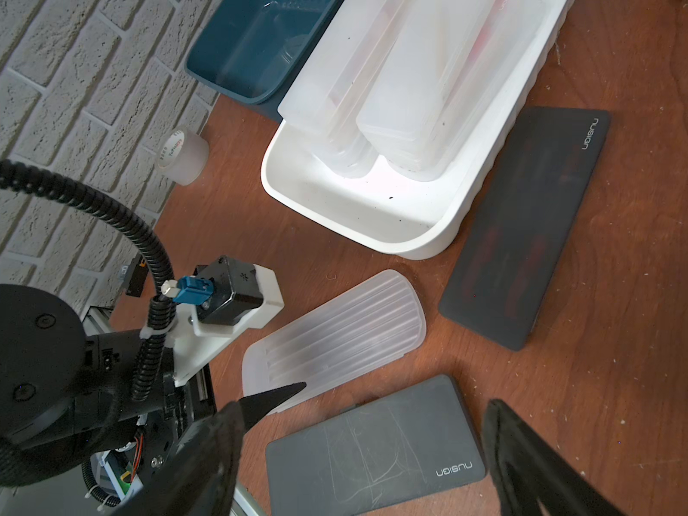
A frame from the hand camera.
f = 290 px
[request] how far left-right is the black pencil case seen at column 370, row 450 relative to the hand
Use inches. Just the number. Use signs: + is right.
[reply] 0.1
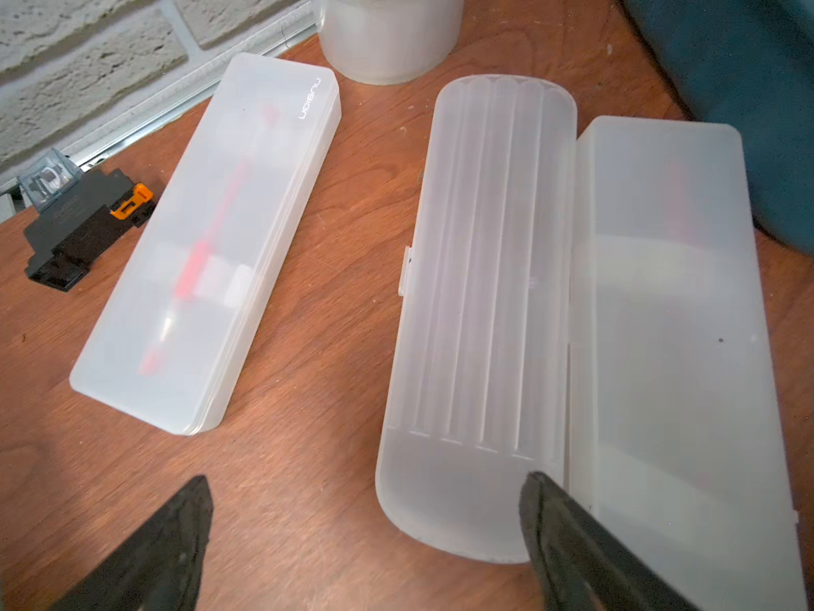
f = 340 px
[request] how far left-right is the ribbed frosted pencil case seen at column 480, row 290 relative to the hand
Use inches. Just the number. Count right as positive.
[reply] 2.0
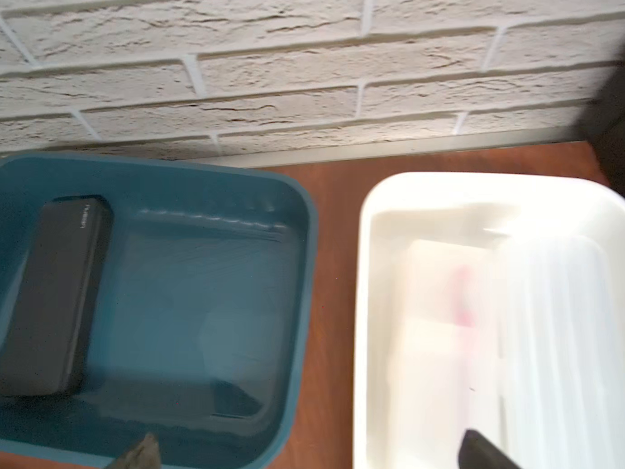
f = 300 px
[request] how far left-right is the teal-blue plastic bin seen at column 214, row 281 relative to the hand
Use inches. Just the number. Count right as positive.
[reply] -4.3
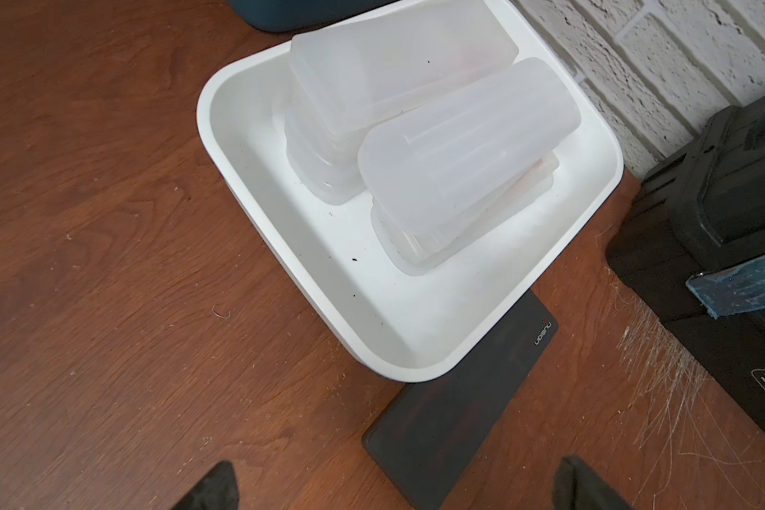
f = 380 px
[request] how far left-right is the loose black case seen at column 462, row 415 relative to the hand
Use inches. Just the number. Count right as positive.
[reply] 1.8
